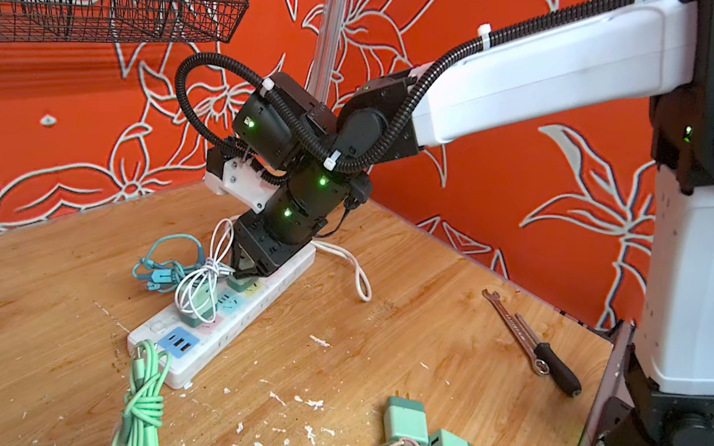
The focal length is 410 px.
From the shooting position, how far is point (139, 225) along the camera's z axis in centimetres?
62.6

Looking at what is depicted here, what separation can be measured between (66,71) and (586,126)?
2.624ft

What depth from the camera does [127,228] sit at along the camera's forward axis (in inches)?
24.06

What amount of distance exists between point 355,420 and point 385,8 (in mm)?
737

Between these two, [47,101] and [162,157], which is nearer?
[47,101]

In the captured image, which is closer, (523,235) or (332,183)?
(332,183)

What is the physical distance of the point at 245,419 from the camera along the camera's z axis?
410 millimetres

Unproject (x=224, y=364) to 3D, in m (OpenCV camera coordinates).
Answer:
(-0.157, 0.156, 0.456)

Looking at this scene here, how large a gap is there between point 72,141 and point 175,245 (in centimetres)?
21.9

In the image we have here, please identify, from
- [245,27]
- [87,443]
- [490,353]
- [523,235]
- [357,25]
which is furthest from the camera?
[357,25]

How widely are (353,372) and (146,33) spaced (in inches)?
20.02

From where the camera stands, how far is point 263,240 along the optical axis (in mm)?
432

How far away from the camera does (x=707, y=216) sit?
13.75 inches

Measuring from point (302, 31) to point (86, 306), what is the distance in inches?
26.52

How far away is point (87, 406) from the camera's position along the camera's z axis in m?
0.370

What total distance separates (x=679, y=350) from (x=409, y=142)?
297 mm

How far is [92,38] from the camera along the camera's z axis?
49.3 centimetres

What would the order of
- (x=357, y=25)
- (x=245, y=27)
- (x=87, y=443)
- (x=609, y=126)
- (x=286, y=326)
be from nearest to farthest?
(x=87, y=443), (x=286, y=326), (x=609, y=126), (x=245, y=27), (x=357, y=25)

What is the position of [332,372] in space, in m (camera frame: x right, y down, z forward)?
(-0.032, 0.172, 0.493)

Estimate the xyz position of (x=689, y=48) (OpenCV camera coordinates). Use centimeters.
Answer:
(21.0, -10.4, 30.2)

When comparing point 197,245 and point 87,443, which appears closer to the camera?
point 87,443

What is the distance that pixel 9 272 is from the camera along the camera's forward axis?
476 millimetres

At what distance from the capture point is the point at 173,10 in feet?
1.942
